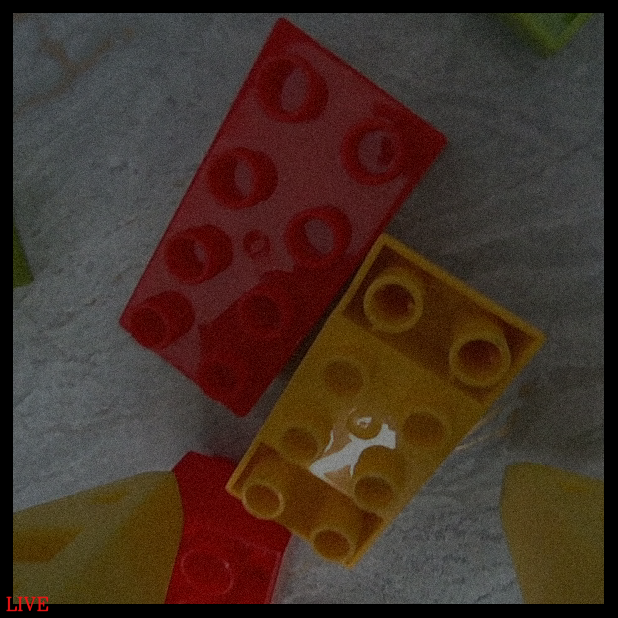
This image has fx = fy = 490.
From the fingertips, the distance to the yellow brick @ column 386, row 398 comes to 0.02 metres.
